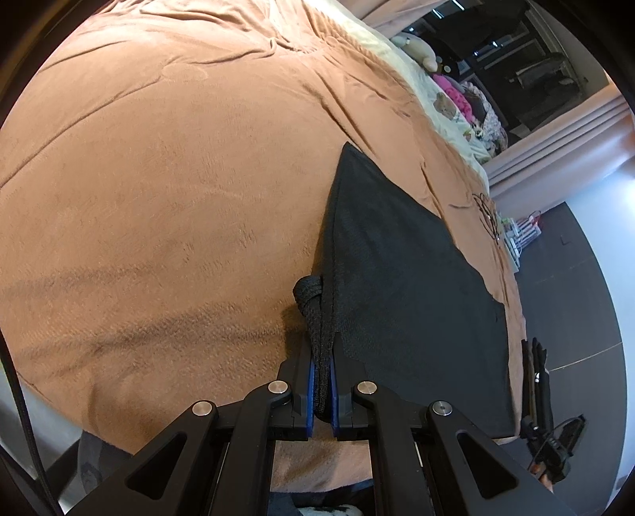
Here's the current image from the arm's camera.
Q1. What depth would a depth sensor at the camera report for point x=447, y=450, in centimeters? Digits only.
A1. 4.6

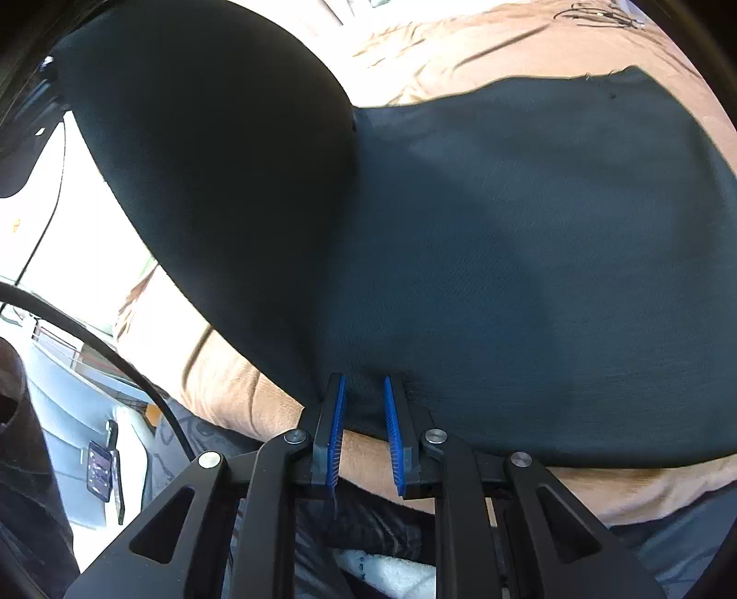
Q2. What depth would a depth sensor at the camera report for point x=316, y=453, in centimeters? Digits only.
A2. 7.1

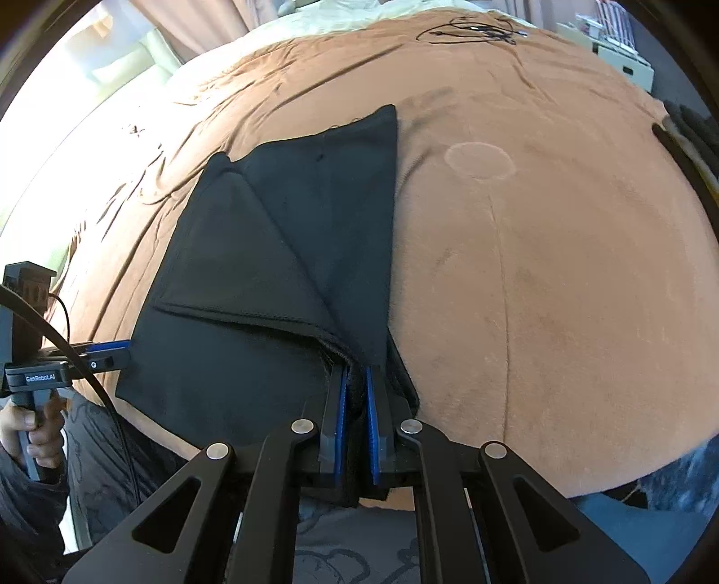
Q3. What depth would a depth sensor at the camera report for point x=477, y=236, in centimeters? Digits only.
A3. 18.5

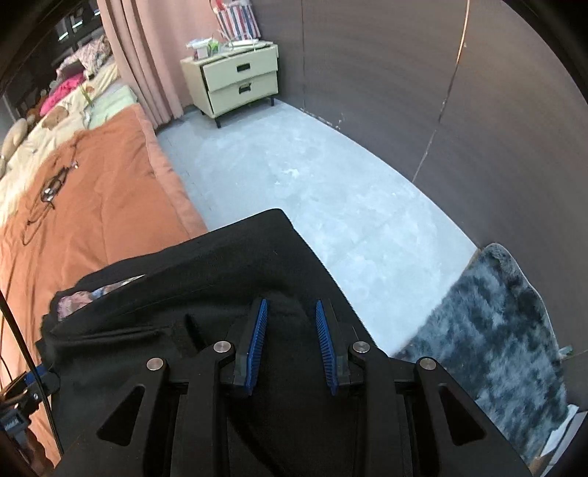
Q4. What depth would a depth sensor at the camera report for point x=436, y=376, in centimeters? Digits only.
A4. 6.0

